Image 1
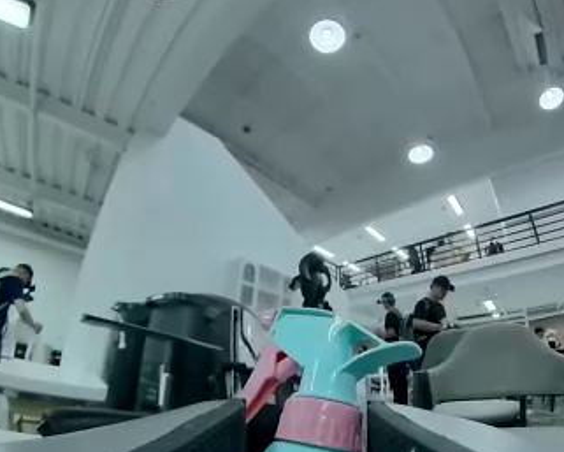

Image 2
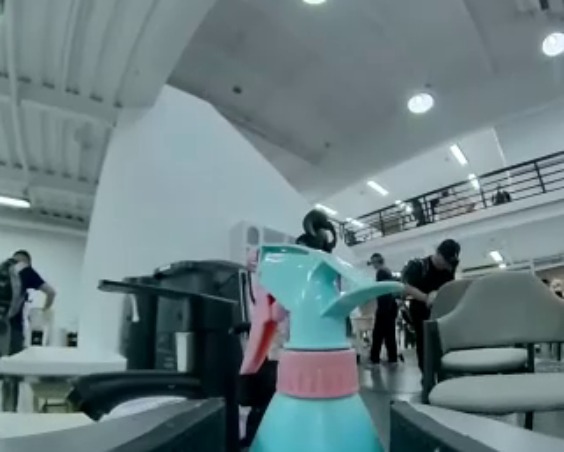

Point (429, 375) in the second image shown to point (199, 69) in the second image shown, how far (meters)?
Somewhere around 5.95 meters.
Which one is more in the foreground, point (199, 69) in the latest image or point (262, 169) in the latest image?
Point (262, 169) in the latest image is the nearer one.
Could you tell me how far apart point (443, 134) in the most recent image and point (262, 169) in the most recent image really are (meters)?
Somewhere around 4.61 meters.
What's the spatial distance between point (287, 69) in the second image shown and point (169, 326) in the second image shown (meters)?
About 5.37 meters.
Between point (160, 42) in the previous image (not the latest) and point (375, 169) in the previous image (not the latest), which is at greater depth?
point (375, 169) in the previous image (not the latest)
